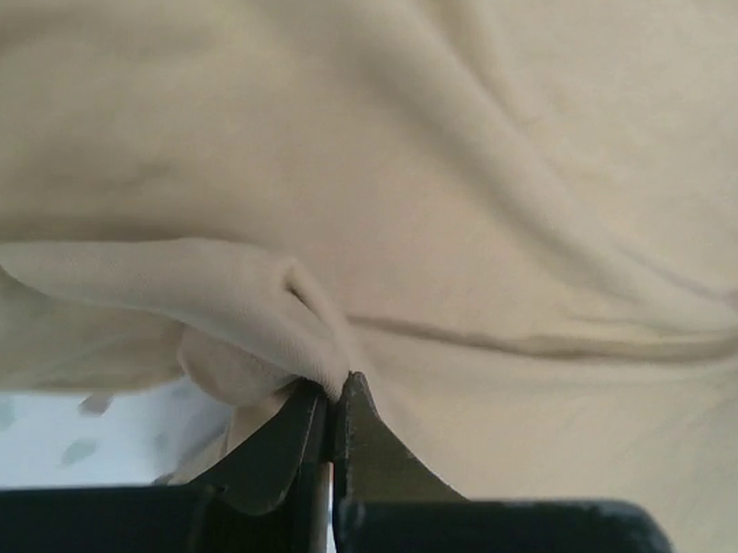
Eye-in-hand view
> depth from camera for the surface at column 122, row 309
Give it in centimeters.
Approximately 16.7 cm
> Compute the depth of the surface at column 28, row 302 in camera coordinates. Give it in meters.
Approximately 0.155 m
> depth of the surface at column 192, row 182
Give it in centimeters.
Approximately 17.2 cm
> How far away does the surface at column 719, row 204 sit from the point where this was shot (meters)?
Approximately 0.279 m
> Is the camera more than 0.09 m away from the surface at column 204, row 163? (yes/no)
Yes
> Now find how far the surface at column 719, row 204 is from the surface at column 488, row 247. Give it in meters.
Approximately 0.145 m
